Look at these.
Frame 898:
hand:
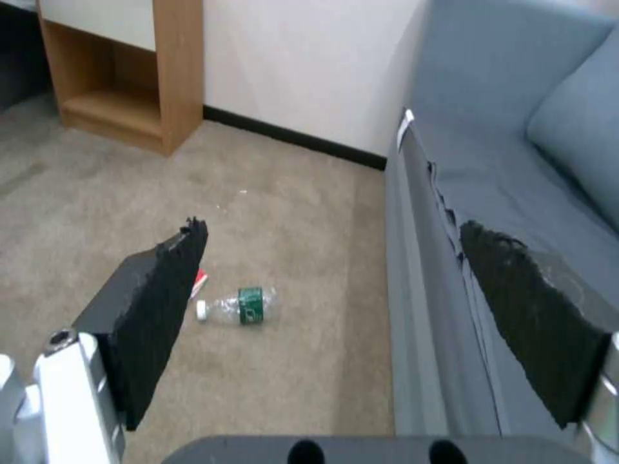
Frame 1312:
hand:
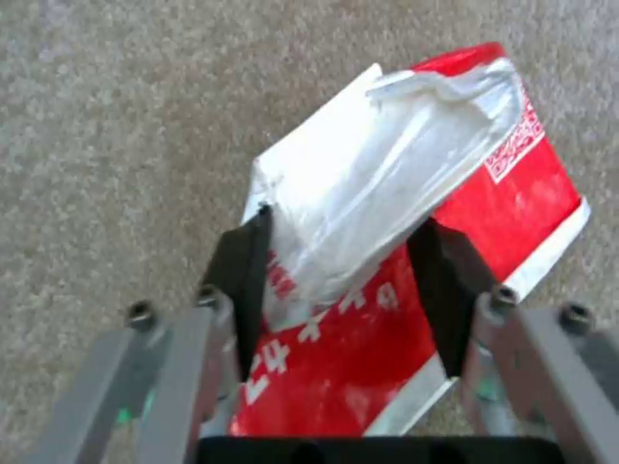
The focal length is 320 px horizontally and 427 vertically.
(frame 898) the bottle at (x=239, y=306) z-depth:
27.9 inches
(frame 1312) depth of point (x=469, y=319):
3.4 inches
